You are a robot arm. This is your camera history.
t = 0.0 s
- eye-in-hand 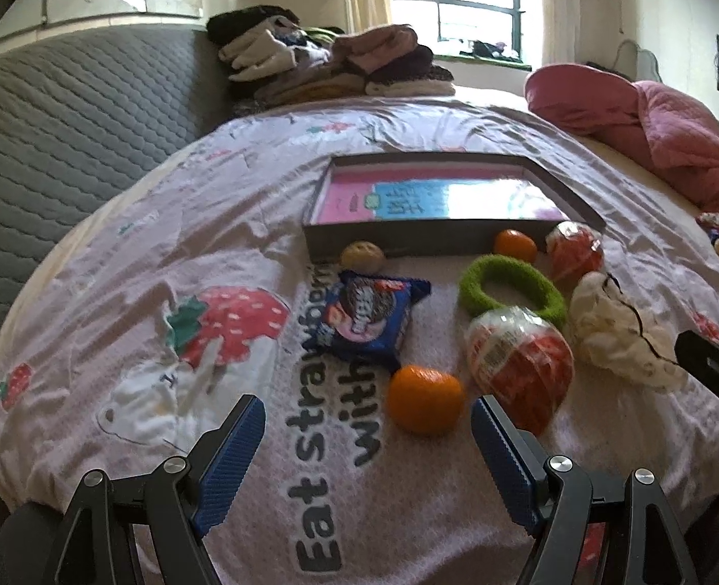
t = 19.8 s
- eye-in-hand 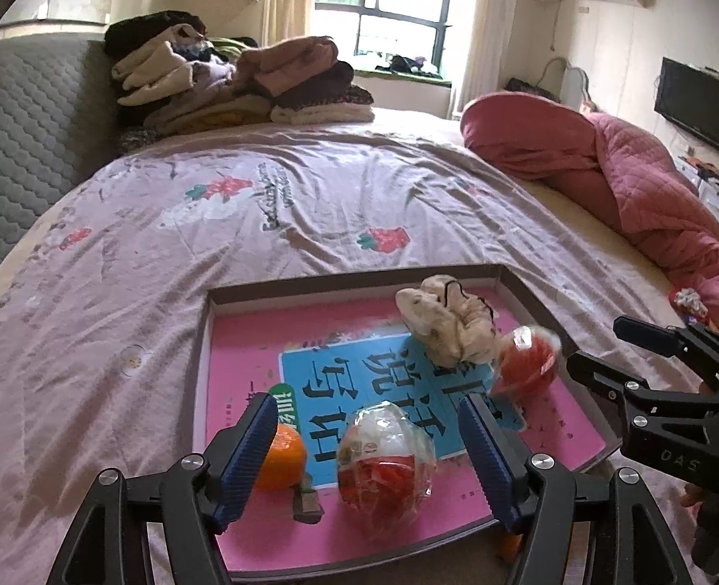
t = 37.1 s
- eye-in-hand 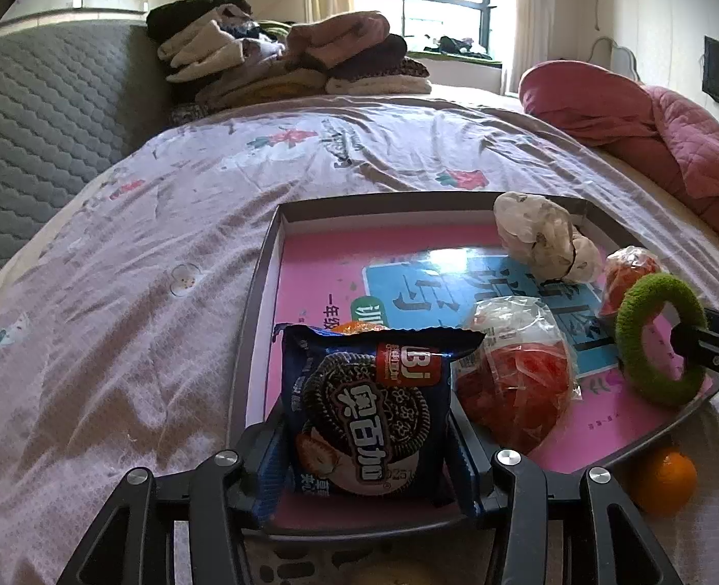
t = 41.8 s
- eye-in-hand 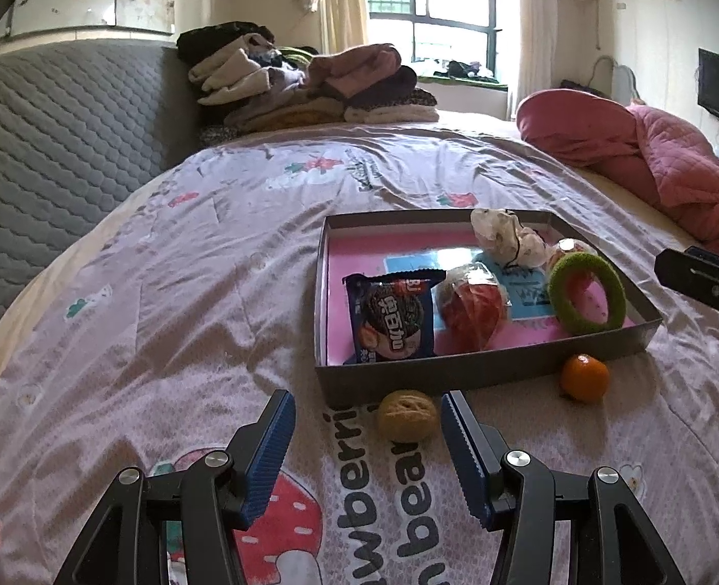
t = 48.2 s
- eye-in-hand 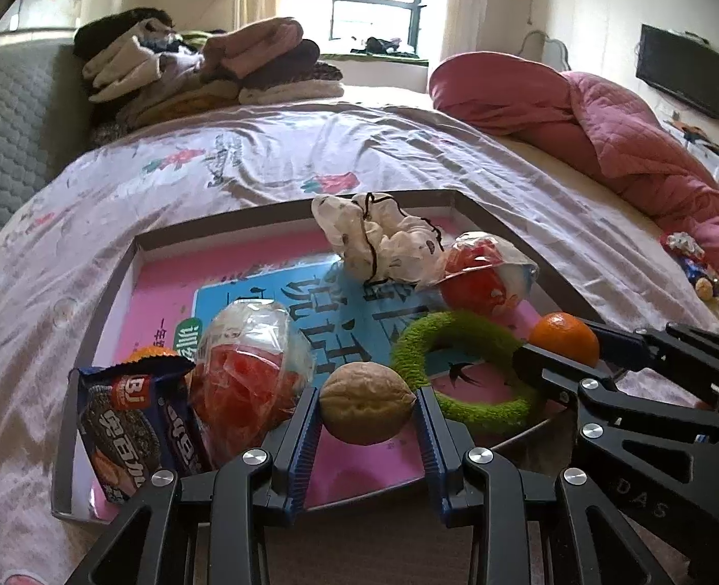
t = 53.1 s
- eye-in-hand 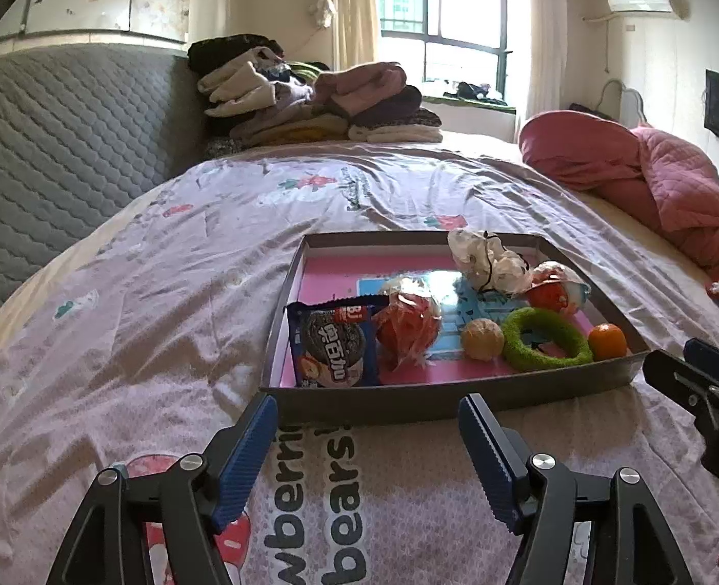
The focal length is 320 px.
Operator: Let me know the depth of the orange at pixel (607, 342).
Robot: It's roughly 7.4in from the lens.
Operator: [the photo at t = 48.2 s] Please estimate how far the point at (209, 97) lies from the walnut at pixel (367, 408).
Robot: It's about 47.8in.
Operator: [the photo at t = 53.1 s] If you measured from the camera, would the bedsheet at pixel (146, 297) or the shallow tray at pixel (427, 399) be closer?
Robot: Looks like the shallow tray.
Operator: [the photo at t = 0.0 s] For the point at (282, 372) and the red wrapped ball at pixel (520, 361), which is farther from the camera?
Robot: The point at (282, 372).
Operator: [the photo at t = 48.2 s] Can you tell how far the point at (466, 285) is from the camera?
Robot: It's 6.6in away.
